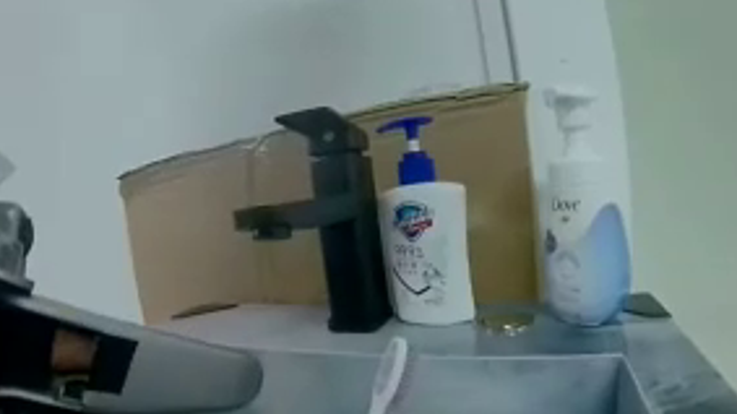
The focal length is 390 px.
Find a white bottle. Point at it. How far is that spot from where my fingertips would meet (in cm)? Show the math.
Where the fingertips would meet: at (353, 413), depth ≈ 10.7 cm
White bottle: at (420, 214), depth ≈ 30.2 cm
Ahead = object depth − fingertip depth = 30.2 − 10.7 = 19.5 cm
Right of the fingertips ≈ 4.0 cm
Down from the fingertips ≈ -6.4 cm
Total distance = √(ahead² + right² + down²) = √(19.5² + 4.0² + (-6.4)²) = 20.9 cm
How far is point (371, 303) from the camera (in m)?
0.322
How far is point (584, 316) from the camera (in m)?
0.261
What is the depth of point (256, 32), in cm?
47.2
